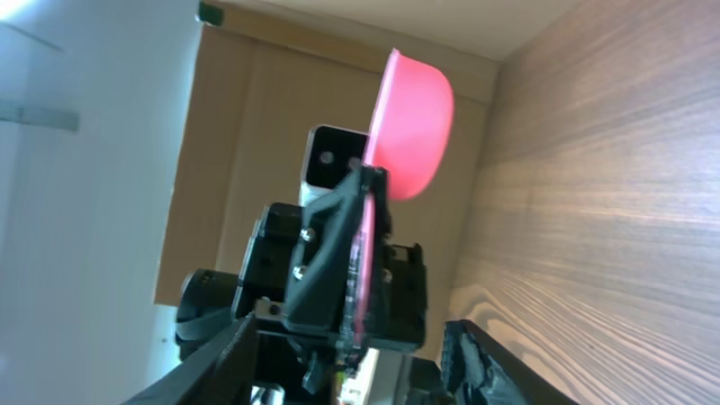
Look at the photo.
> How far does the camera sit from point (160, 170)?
~2.26 m
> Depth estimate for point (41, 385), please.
~2.29 m
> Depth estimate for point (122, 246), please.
~2.27 m
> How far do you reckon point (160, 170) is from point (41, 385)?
~1.57 m
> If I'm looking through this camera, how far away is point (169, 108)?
~2.23 m
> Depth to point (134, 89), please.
~2.20 m
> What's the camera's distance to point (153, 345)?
~2.34 m
